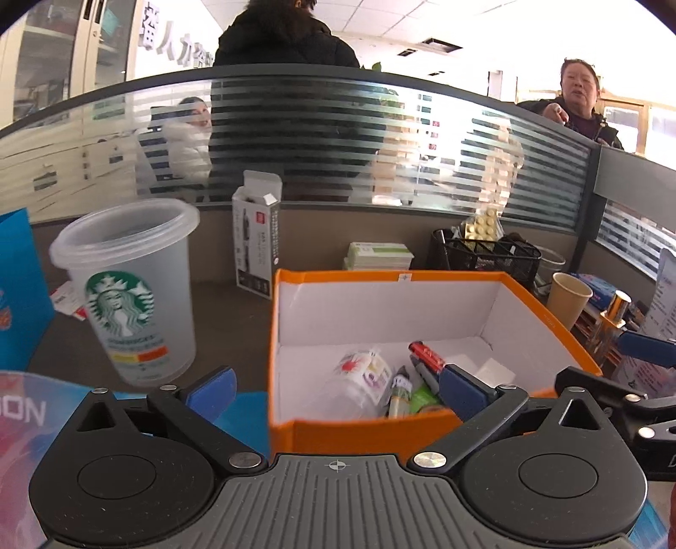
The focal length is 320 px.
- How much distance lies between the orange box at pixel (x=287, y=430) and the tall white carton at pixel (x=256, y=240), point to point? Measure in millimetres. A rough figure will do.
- 319 millimeters
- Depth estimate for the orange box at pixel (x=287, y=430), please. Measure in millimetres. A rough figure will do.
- 166 millimeters
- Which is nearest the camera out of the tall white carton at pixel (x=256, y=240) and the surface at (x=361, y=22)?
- The tall white carton at pixel (x=256, y=240)
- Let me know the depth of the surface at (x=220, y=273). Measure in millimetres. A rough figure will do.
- 507 millimeters
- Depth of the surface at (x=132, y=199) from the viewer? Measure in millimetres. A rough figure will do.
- 427 millimeters
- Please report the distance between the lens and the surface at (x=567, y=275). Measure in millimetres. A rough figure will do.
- 431 millimeters
